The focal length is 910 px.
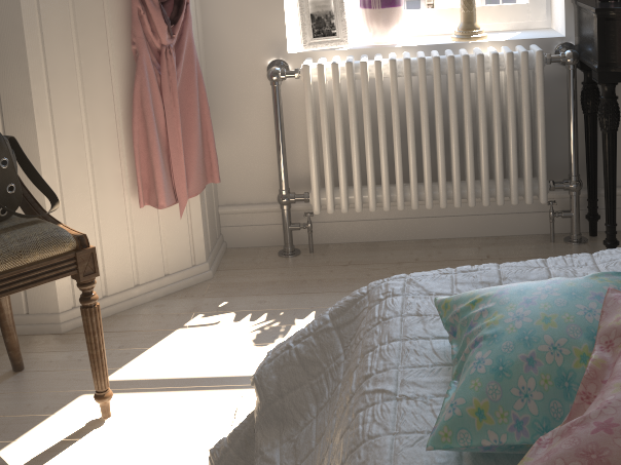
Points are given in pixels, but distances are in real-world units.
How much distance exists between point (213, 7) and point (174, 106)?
1.59 feet

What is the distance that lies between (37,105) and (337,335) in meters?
1.34

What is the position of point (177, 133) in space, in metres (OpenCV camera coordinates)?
(-0.41, -0.30, 2.80)

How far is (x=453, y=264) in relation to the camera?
3019mm

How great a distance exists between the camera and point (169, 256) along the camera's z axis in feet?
9.70

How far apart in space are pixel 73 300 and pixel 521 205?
60.2 inches

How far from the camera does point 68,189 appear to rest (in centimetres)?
268

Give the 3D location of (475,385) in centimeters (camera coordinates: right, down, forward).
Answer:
(19, 17, 109)

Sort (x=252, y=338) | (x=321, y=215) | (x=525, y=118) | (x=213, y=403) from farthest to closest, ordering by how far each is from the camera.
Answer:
1. (x=321, y=215)
2. (x=525, y=118)
3. (x=252, y=338)
4. (x=213, y=403)

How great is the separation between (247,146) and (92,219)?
68 centimetres

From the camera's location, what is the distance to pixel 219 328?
269 cm

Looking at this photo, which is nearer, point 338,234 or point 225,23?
point 225,23

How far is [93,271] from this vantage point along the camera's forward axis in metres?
2.18

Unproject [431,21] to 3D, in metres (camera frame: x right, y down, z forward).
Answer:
(0.44, -0.77, 3.25)

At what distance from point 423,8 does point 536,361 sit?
237 cm

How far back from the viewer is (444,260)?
120 inches

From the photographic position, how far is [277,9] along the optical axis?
3040 mm

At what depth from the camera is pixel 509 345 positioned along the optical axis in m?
1.11

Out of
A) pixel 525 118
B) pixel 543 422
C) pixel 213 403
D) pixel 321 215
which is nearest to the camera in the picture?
pixel 543 422

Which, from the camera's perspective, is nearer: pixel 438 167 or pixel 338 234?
pixel 438 167

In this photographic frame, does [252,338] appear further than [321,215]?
No

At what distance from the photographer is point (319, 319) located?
168cm

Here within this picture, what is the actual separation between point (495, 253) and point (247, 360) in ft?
3.34
